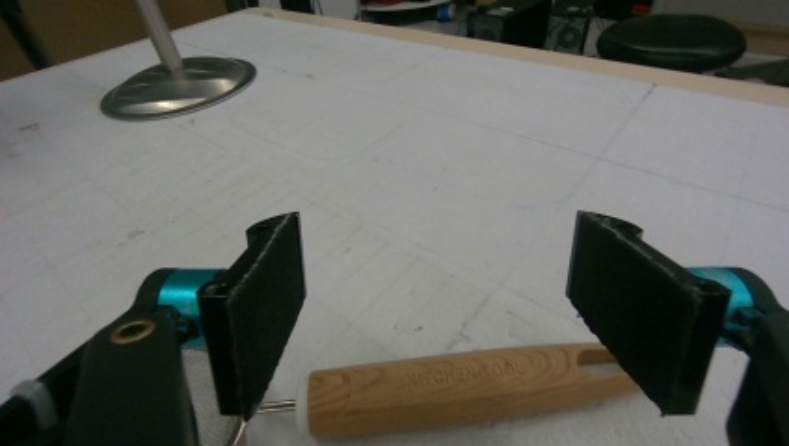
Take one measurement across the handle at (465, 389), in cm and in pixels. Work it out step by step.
True span ≈ 2.1 cm
Opposite edges: (461, 354), (469, 422)
Apparent span = √((469 - 461)² + (422 - 354)²) = 68 px
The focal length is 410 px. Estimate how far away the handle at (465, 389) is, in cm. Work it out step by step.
Depth = focal length × true span / apparent span = 410 × 2.1 / 68 = 12.7 cm
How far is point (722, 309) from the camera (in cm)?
6.3
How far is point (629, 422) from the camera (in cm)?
13.0
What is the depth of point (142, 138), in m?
0.325
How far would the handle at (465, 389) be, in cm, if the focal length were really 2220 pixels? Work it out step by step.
Depth = focal length × true span / apparent span = 2220 × 2.1 / 68 = 68.6 cm
